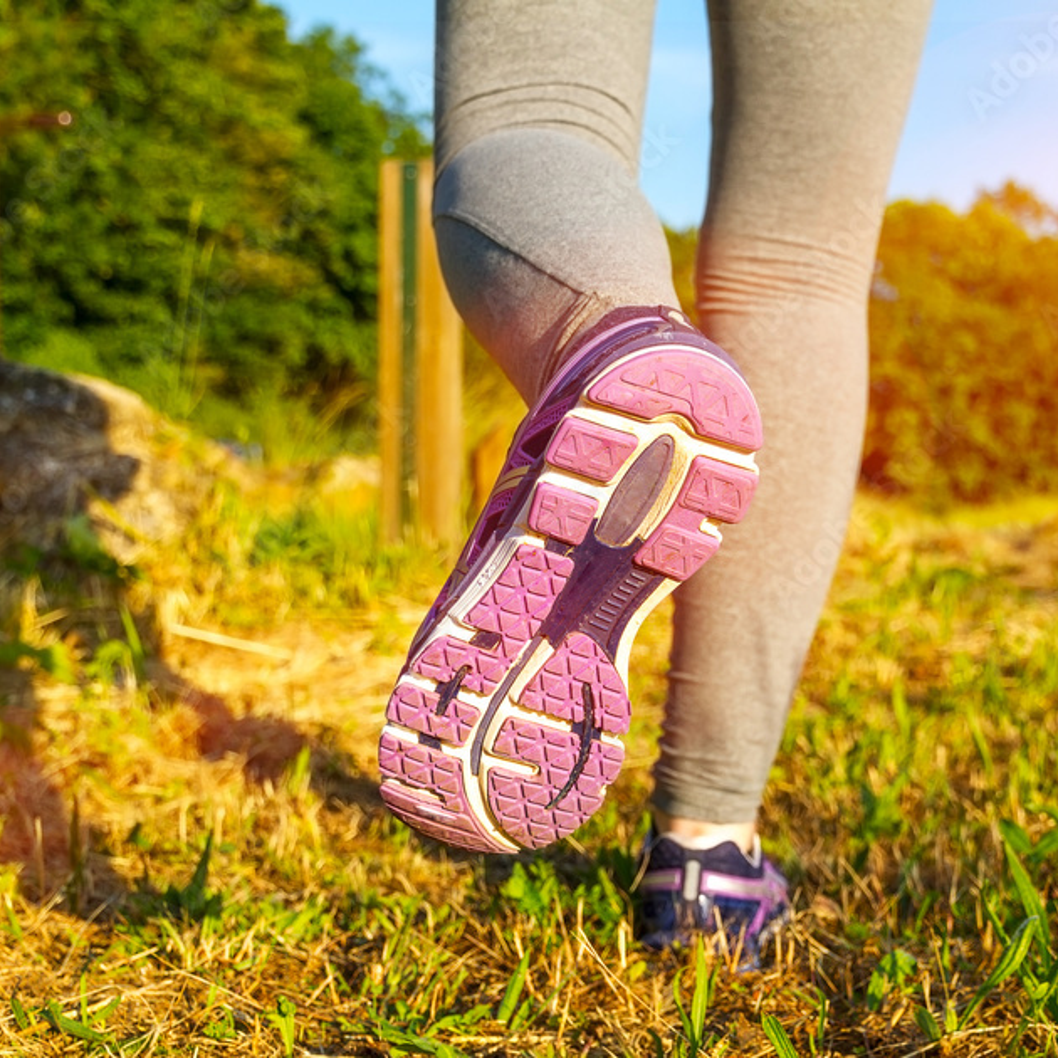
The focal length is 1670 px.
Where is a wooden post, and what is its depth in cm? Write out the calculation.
Pixel: (390, 346)
Edges: (387, 158), (390, 541)
Span in pixels = √((390 − 387)² + (541 − 158)²) = 383 px
Real span ≈ 100.0 cm
Depth = focal length × real span / span in pixels = 1670 × 100.0 / 383 = 436.0 cm
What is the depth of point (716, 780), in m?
2.16
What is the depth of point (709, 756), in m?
2.16
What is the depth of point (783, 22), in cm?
209.4
